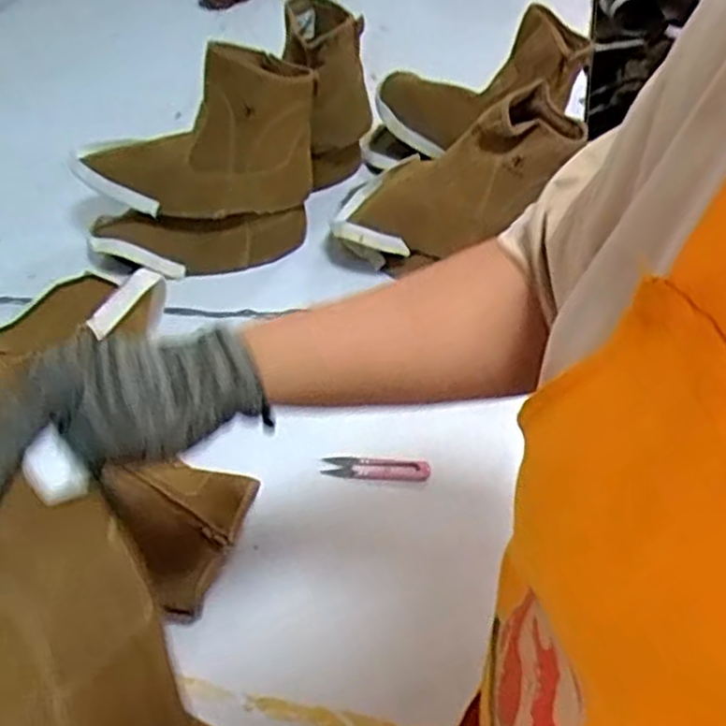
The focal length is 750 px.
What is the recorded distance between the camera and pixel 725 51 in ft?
0.73

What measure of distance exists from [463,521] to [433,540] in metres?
0.03

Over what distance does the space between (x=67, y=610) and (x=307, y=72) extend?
71.1 cm

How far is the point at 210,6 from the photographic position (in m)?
1.58

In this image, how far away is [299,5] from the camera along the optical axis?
0.96 m

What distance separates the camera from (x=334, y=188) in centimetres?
102.5

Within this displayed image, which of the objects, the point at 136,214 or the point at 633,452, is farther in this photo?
the point at 136,214

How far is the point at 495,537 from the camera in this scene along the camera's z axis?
0.65 metres

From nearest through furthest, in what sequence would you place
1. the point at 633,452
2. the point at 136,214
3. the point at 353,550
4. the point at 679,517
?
the point at 679,517, the point at 633,452, the point at 353,550, the point at 136,214

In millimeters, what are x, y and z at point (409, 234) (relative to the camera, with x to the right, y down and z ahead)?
(54, -150, 875)

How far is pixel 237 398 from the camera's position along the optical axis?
38.5 cm

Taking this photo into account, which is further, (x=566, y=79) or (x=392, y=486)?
(x=566, y=79)

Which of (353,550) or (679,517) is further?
(353,550)

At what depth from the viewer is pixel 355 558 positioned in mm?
660

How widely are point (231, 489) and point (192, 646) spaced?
128 millimetres

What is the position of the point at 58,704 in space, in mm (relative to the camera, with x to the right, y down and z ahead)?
(-116, 130, 285)

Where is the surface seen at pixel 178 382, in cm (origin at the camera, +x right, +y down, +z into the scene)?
(-9.2, 1.0, 37.4)

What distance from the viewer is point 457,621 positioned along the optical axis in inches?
23.87

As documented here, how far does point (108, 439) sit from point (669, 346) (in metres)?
0.26

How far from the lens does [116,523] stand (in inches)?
13.48

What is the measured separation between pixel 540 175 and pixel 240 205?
34.5 centimetres

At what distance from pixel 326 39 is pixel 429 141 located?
0.23 meters

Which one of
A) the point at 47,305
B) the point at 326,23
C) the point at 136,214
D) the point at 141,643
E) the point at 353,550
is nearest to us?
the point at 141,643
